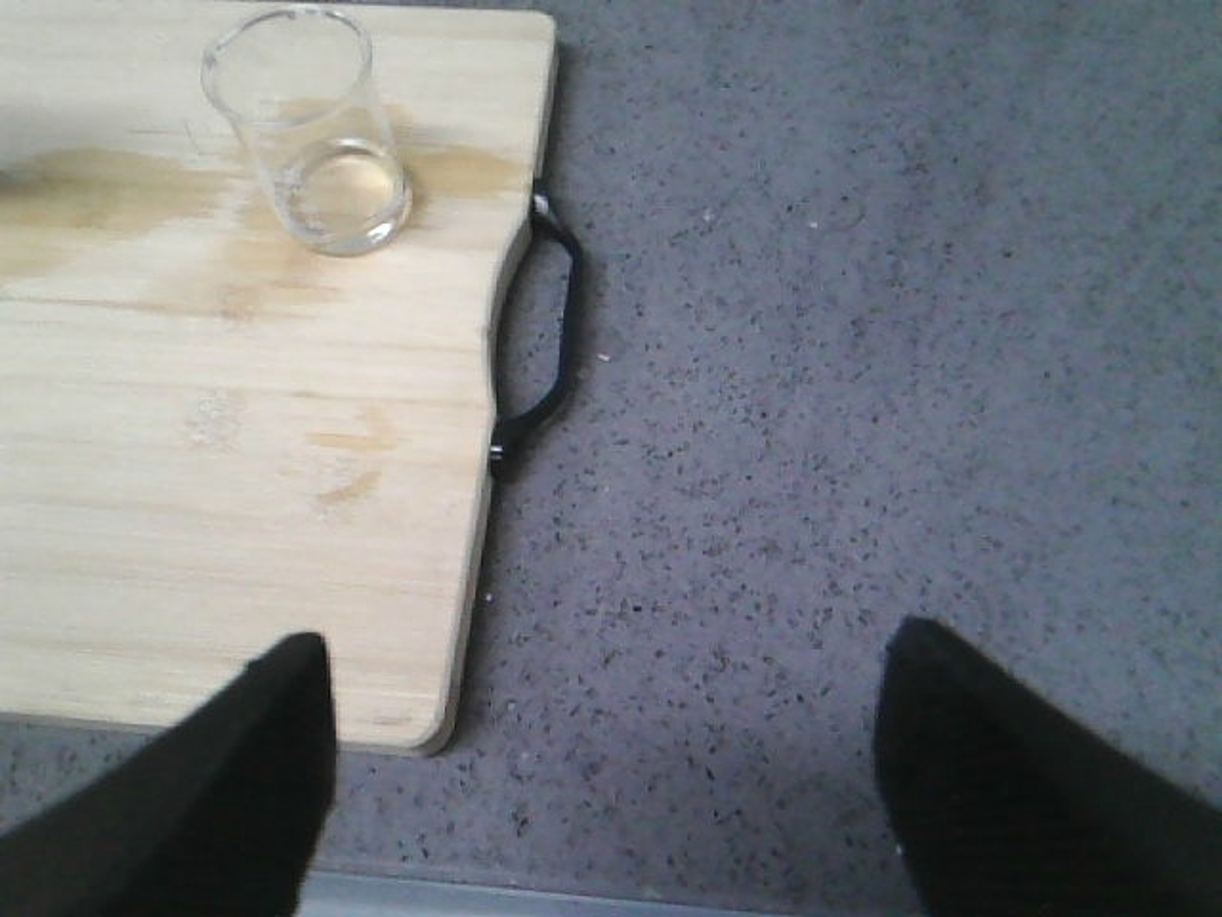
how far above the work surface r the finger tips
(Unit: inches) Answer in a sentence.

The tips are 5.7 inches up.

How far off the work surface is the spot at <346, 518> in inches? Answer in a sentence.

Its height is 0.7 inches.

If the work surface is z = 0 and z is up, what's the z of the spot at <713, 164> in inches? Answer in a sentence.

It's 0.0 inches up.

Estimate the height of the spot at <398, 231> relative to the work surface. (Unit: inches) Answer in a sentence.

Its height is 0.7 inches.

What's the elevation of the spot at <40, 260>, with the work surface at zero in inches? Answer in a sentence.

It's 0.7 inches up.

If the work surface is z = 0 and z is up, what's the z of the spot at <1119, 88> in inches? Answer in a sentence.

Its height is 0.0 inches.

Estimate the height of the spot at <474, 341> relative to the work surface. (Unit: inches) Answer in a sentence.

Its height is 0.7 inches.

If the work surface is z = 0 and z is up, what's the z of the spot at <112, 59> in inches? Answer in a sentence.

It's 0.7 inches up.

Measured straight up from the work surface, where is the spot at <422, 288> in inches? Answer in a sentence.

It's 0.7 inches up.

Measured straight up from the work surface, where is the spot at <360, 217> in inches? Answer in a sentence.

It's 1.0 inches up.

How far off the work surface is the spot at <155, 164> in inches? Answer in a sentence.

Its height is 0.7 inches.

